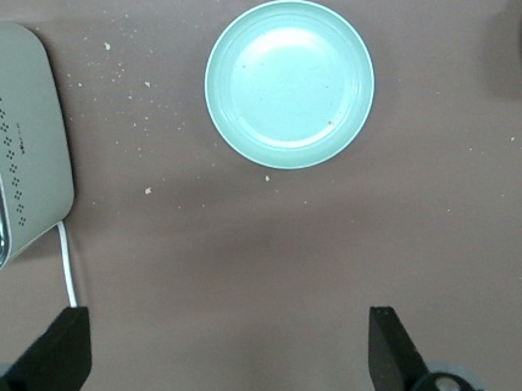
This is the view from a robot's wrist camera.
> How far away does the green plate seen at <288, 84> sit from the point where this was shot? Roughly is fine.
22 inches
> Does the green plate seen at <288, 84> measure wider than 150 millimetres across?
yes
